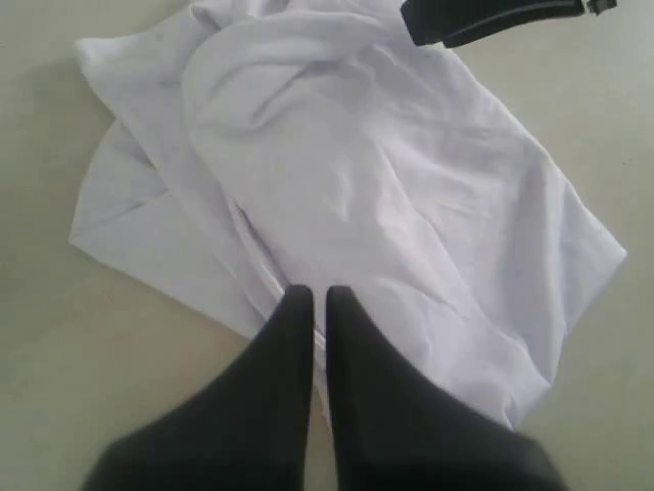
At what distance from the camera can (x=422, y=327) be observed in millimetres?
310

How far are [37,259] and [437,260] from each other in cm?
24.0

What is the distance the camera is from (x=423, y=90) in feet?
1.15

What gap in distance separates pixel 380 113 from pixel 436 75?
0.169 ft

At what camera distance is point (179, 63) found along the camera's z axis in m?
0.34

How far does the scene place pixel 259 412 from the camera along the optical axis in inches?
2.62

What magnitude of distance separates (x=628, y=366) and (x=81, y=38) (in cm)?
41.1

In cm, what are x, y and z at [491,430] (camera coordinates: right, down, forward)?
(2.1, 2.7, 6.6)

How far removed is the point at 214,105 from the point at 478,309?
0.21m

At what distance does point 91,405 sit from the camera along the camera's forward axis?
0.28 metres

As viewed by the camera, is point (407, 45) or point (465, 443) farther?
point (407, 45)

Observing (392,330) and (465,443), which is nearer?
(465,443)

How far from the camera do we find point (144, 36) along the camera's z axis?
13.36 inches

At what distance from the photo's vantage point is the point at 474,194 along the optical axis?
1.100 feet

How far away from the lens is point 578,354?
1.044 ft

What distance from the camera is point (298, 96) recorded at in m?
0.34

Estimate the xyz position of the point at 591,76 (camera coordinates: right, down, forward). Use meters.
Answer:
(0.194, -0.107, 0.370)

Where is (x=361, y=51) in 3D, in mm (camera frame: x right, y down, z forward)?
(25, -120, 354)

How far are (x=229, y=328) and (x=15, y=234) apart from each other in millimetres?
136

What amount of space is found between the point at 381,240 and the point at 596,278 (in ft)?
0.47
